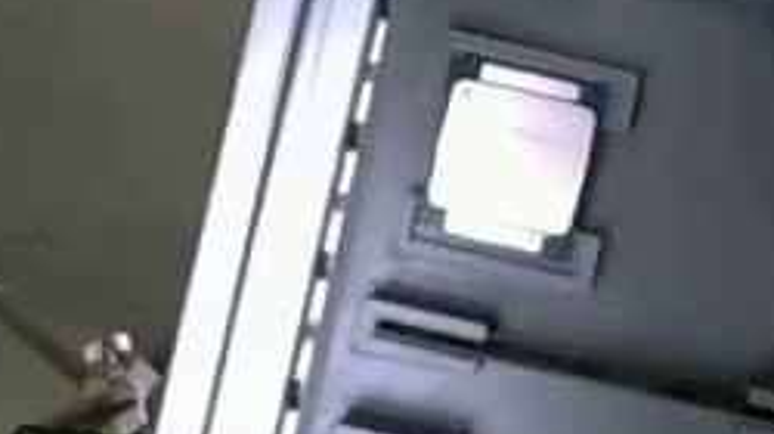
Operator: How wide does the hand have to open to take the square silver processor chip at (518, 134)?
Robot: about 4.3 cm
